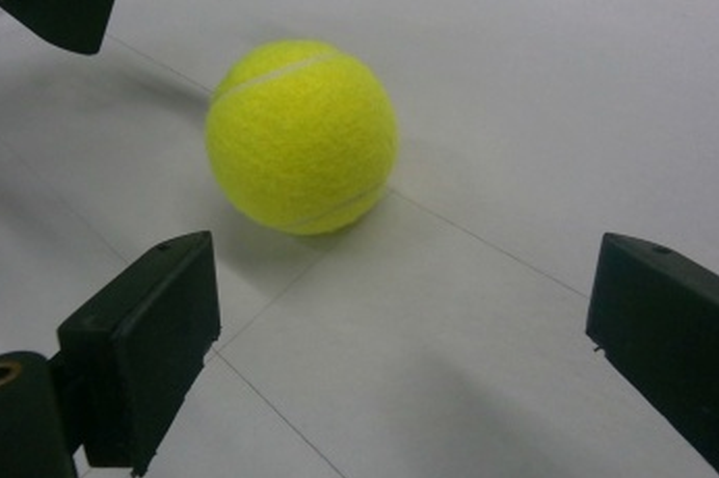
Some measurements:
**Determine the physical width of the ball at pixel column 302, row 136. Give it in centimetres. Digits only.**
6.2

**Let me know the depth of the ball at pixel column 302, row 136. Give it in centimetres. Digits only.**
13.1

